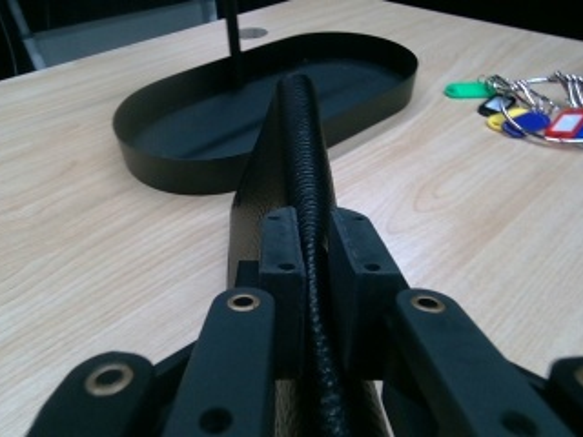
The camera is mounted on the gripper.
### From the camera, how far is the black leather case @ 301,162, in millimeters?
146

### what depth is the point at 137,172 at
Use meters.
0.289

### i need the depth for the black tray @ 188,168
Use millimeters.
265

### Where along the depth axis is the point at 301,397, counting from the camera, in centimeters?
8.3

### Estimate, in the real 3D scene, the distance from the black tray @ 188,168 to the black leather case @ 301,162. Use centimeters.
14.1

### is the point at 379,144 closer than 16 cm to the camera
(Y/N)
N.

